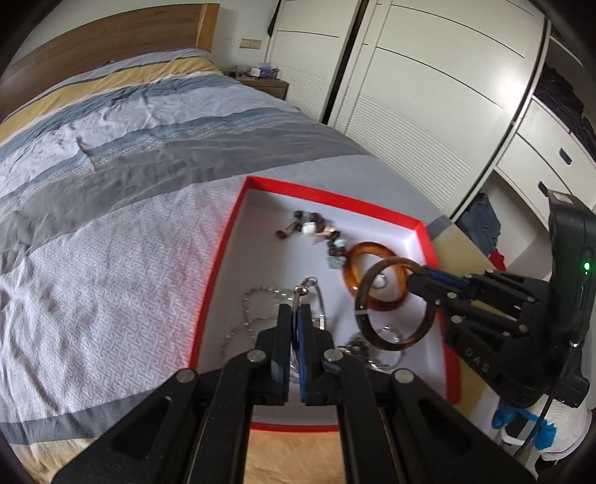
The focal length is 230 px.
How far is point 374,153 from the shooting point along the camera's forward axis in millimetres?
1061

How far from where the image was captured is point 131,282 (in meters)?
0.15

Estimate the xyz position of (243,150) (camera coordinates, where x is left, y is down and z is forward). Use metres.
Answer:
(0.078, -0.150, 0.314)

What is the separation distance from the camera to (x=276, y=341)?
8.7 cm

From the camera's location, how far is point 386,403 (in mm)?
61

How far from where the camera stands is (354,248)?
0.732 ft

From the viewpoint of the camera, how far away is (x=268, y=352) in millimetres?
81

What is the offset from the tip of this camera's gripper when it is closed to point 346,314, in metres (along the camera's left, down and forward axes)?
(-0.044, 0.020, 0.058)

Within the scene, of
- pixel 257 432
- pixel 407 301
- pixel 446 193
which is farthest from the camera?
pixel 446 193

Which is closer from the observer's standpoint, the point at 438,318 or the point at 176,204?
the point at 438,318

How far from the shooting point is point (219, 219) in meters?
0.22

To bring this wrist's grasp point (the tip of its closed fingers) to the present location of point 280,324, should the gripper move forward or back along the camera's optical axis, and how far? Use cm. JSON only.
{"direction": "back", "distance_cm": 3.1}

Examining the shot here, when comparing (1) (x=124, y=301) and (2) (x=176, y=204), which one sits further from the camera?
(2) (x=176, y=204)

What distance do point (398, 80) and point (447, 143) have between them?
37.4cm

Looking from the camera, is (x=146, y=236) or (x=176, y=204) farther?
(x=176, y=204)

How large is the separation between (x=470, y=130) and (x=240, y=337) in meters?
1.03

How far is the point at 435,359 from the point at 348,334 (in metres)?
0.09

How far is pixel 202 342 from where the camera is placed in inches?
4.99

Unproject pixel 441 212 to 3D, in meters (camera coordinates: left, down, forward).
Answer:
(-0.274, -0.072, 0.361)

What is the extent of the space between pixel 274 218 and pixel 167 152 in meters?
0.21

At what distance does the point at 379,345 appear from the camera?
6.02 inches

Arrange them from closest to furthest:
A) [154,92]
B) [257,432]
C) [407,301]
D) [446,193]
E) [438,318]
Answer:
[257,432] < [438,318] < [407,301] < [154,92] < [446,193]

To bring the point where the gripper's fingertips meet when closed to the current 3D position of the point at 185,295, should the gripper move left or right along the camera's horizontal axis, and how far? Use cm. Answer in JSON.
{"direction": "left", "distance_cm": 8.6}

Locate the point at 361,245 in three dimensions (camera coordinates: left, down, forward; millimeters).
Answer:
(-68, -5, 227)

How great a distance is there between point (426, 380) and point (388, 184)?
301 mm

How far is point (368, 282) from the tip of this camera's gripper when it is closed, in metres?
0.06

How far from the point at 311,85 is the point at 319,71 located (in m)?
0.11
